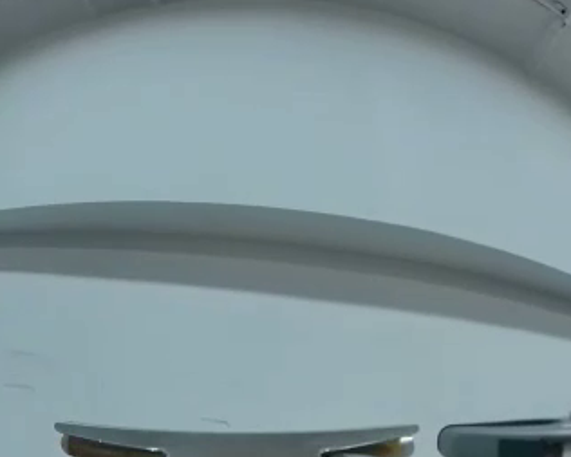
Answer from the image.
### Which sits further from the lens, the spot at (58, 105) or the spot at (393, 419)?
the spot at (58, 105)

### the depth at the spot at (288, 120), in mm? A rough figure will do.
801 millimetres

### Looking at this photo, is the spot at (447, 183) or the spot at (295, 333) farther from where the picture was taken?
the spot at (447, 183)

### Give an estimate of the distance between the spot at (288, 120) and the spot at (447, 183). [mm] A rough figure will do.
463 millimetres

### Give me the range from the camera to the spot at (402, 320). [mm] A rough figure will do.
680 millimetres

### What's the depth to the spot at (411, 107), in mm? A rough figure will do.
921 millimetres

